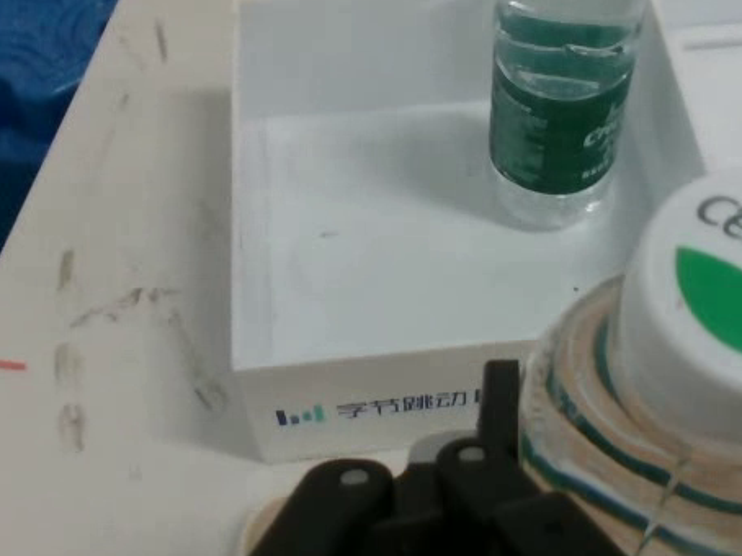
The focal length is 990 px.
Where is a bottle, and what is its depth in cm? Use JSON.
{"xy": [571, 0], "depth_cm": 37.1}
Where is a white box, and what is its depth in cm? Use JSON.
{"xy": [381, 275], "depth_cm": 45.8}
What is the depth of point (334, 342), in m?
0.437
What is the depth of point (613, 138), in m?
0.437
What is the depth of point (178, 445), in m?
0.409
